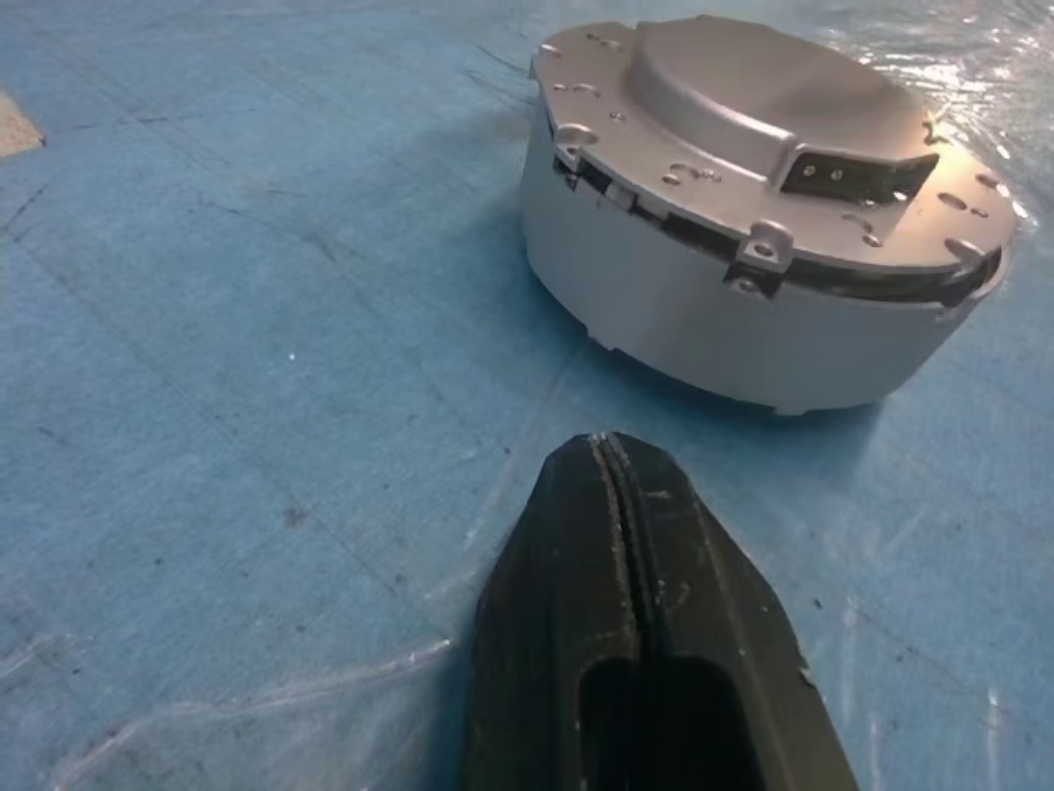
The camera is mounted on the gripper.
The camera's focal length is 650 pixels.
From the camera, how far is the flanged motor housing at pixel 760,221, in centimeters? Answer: 9.4
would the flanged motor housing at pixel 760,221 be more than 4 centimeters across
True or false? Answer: true
